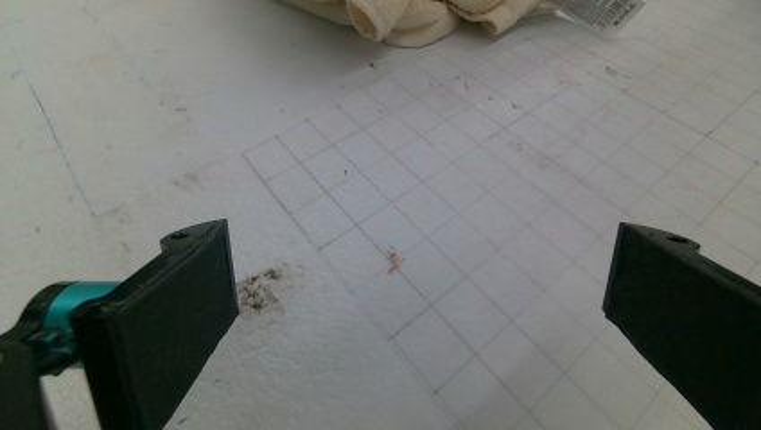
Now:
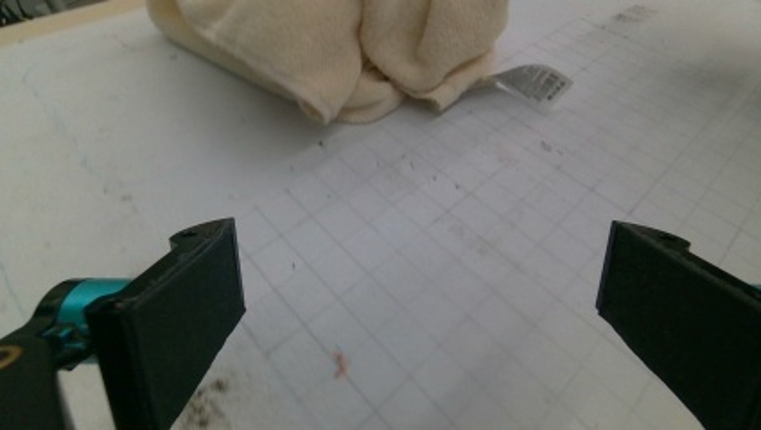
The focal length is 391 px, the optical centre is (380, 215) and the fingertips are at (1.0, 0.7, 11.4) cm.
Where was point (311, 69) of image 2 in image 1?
out of view
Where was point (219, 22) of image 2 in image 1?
out of view
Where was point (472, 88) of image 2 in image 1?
[530, 16]
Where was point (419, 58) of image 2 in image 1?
out of view
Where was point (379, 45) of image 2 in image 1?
out of view
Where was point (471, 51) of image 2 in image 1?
out of view
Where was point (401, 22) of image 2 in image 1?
out of view
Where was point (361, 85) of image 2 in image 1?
[415, 2]
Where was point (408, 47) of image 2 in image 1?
out of view
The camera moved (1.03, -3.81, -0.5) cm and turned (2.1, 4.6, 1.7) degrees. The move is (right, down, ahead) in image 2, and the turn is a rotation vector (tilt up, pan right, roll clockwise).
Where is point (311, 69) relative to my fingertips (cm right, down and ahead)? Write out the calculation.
Same point in image 1: out of view, so can't triangulate
Depth by eye: about 22.3 cm
Right of the camera = (x - centre x) * depth / focal length = (311 - 380) * 22.3 / 391 = -3.9 cm
Down from the camera = (y - centre y) * depth / focal length = (69 - 215) * 22.3 / 391 = -8.3 cm
Offset = (right, down, depth) - fingertips = (-3.9, -8.3, 22.3) - (1.0, 0.7, 11.4) = (-4.9, -9.0, 10.9) cm
Between the fingers? no
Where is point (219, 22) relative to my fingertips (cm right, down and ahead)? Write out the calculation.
Same point in image 1: out of view, so can't triangulate
Depth by eye: about 22.1 cm
Right of the camera = (x - centre x) * depth / focal length = (219 - 380) * 22.1 / 391 = -9.1 cm
Down from the camera = (y - centre y) * depth / focal length = (22 - 215) * 22.1 / 391 = -10.9 cm
Offset = (right, down, depth) - fingertips = (-9.1, -10.9, 22.1) - (1.0, 0.7, 11.4) = (-10.1, -11.6, 10.7) cm
Between the fingers? no
